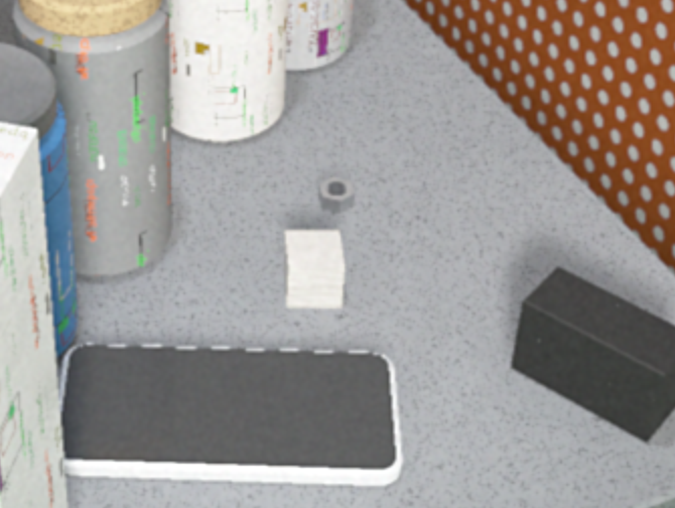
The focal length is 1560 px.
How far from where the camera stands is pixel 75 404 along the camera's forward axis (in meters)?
0.656

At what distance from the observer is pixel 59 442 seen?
560mm

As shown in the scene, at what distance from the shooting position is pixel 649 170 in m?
1.324

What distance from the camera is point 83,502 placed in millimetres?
629

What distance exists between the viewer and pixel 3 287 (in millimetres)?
463
